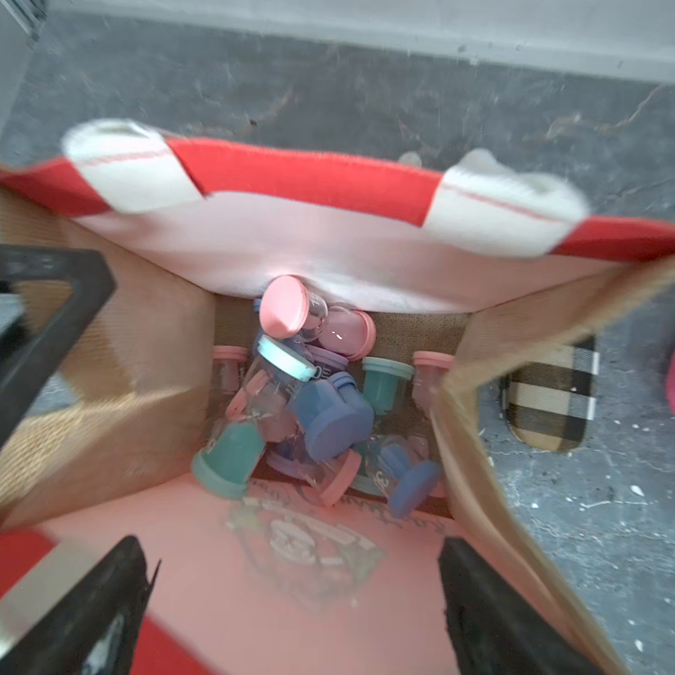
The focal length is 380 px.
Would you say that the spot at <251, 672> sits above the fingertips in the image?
No.
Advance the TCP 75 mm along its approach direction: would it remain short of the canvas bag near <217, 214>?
Yes.
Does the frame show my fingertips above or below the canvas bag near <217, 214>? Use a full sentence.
The fingertips appear below the canvas bag near <217, 214> in the frame.
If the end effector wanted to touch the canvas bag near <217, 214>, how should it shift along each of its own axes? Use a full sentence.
Measured from the fingertips in the tool frame, the canvas bag near <217, 214> lies 37 mm to the left, 60 mm up and 104 mm forward.
